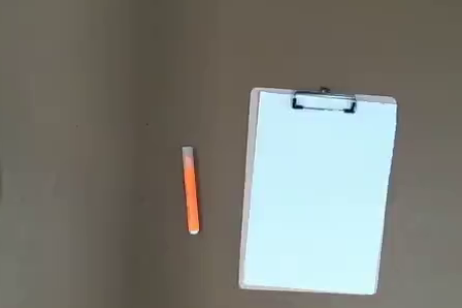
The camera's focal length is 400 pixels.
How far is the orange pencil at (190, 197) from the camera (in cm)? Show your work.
Physical size ≈ 13.4 cm
Opposite edges: (187, 146), (193, 233)
Size in pixels = √((193 − 187)² + (233 − 146)²) = 87 px
Distance from the camera = focal length × physical size ÷ size in pixels = 400 × 13.4 ÷ 87 = 61.6 cm
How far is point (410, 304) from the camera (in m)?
0.64
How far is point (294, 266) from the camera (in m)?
0.63
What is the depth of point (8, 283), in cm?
62.1
